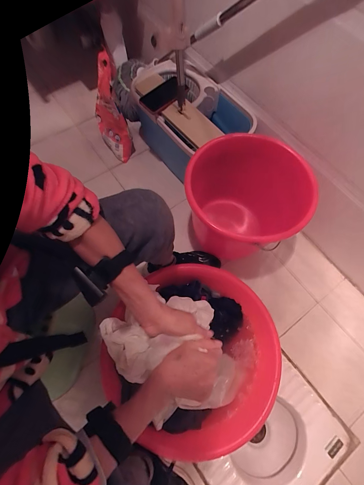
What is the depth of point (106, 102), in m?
0.917
